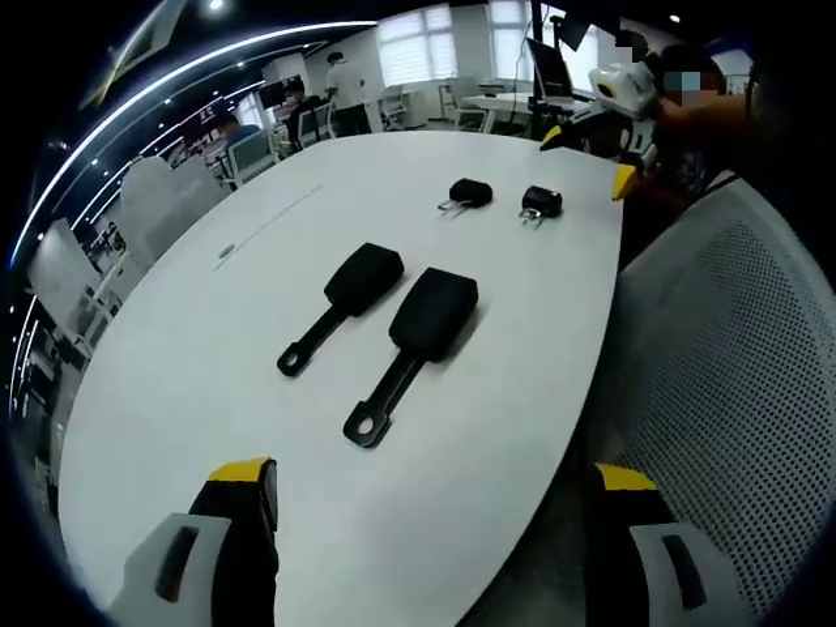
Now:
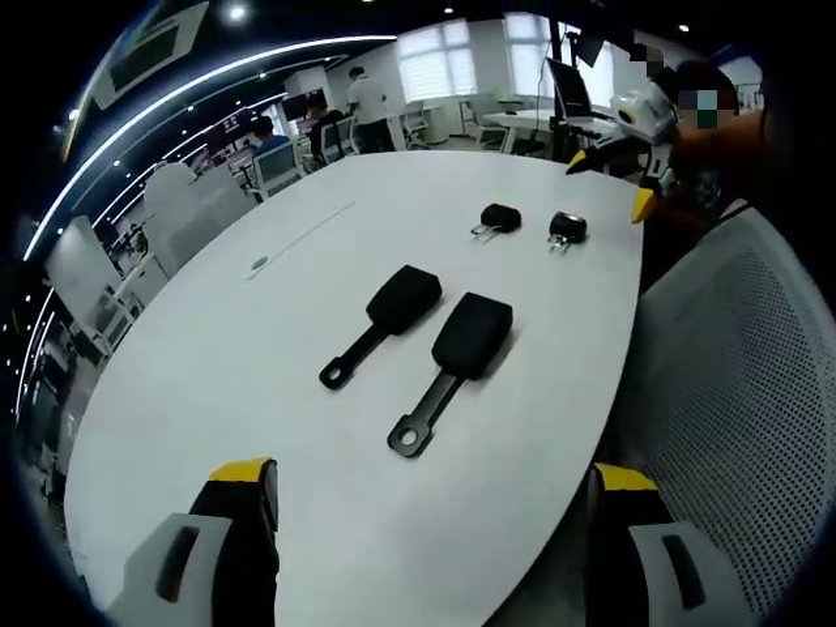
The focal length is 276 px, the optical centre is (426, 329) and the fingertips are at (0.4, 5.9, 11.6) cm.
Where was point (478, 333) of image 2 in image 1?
[439, 311]
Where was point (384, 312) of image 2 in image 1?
[343, 293]
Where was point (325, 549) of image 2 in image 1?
[290, 546]
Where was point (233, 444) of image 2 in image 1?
[204, 439]
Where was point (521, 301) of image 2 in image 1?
[489, 276]
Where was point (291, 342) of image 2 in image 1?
[253, 330]
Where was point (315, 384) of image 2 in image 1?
[273, 372]
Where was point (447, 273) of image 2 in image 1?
[409, 251]
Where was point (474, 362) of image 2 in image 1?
[436, 342]
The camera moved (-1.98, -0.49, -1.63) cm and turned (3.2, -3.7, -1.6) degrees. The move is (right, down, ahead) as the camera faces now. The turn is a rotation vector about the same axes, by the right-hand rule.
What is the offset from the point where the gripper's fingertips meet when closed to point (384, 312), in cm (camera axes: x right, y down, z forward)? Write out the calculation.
Same point in image 1: (343, 293)
Lens distortion: too large to triangulate
Estimated depth ≈ 26.7 cm
Right of the camera = (x − centre x) × depth / focal length = (384 − 426) × 26.7 / 276 = -4.1 cm
Down from the camera = (y − centre y) × depth / focal length = (312 − 329) × 26.7 / 276 = -1.6 cm
From the fingertips = (right, down, depth) − fingertips = (-4.1, -1.6, 26.7) − (0.4, 5.9, 11.6) = (-4.5, -7.5, 15.1) cm
Between the fingers? no
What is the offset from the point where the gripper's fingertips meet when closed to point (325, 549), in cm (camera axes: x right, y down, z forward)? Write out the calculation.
Same point in image 1: (290, 546)
Lens distortion: too large to triangulate
Estimated depth ≈ 15.0 cm
Right of the camera ≈ -7.7 cm
Down from the camera ≈ 16.8 cm
From the fingertips = (right, down, depth) − fingertips = (-7.7, 16.8, 15.0) − (0.4, 5.9, 11.6) = (-8.1, 10.9, 3.4) cm
Between the fingers? no
